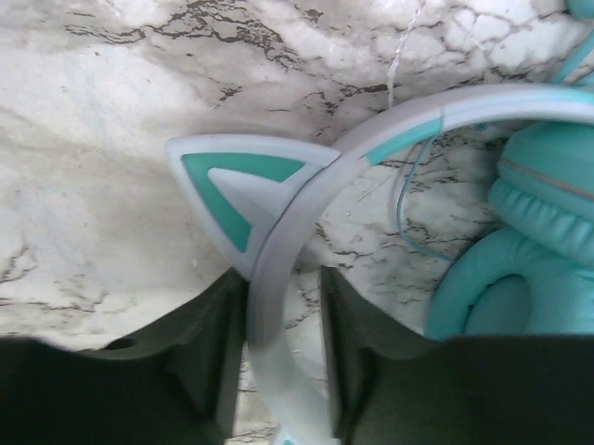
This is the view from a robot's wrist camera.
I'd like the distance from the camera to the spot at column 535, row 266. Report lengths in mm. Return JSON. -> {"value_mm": 121}
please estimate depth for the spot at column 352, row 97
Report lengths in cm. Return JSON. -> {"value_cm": 12.8}
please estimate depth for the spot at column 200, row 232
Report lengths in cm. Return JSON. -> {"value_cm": 14.1}
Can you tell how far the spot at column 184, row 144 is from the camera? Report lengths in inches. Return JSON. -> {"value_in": 4.4}
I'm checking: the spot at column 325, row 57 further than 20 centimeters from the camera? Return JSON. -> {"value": false}
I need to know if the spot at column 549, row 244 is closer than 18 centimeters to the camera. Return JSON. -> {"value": true}
